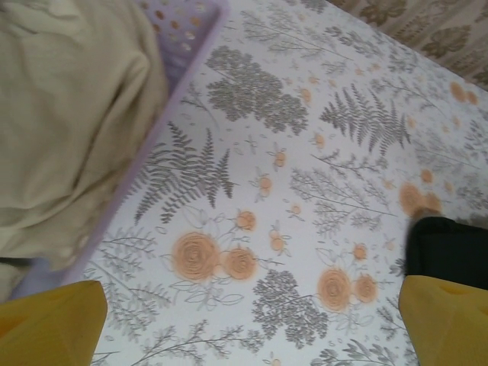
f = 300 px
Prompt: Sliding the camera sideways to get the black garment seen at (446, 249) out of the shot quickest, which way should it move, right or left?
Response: left

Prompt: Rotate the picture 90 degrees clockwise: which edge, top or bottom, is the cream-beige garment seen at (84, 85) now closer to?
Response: top

